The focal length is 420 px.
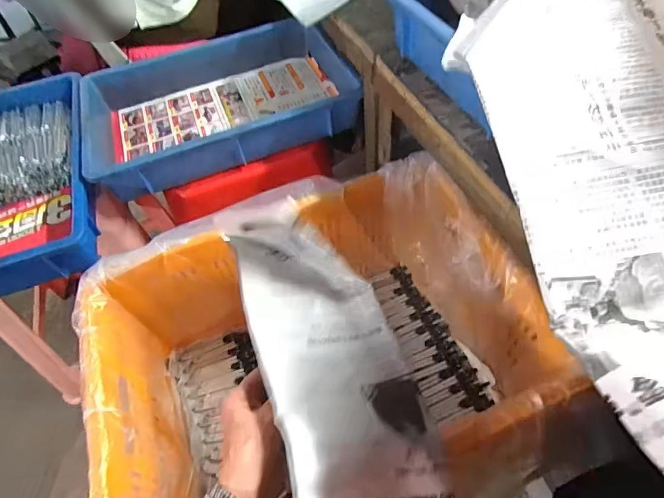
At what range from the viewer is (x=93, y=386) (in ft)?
1.408

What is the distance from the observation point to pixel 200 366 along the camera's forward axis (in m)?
0.682

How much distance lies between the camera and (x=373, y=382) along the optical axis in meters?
0.382

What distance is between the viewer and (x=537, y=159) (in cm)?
22.5

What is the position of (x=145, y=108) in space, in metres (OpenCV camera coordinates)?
(-0.347, -0.261, 0.783)

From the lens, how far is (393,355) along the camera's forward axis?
403 mm

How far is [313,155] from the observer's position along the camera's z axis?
0.738 metres

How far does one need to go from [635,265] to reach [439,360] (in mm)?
477

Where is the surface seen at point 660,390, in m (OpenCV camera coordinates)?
(0.127, 0.055, 0.163)

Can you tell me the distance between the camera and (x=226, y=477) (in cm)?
31.5

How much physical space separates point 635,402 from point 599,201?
0.101 metres

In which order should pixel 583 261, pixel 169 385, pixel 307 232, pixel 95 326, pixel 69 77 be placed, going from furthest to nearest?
pixel 69 77 > pixel 169 385 > pixel 95 326 > pixel 307 232 > pixel 583 261

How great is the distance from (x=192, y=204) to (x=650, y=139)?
1.954ft

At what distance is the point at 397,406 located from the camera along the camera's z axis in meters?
0.364

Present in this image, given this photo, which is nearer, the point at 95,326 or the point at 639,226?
the point at 639,226

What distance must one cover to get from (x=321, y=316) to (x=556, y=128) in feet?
0.884

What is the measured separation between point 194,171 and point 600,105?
54.1cm

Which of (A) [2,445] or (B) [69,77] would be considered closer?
(B) [69,77]

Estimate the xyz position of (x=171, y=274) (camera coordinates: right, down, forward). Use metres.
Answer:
(-0.206, 0.033, 0.538)

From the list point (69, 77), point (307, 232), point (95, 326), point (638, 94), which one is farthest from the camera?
point (69, 77)

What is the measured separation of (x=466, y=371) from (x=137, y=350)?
0.469m

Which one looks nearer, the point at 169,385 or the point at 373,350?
the point at 373,350

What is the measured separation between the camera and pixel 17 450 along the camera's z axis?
3.336 feet
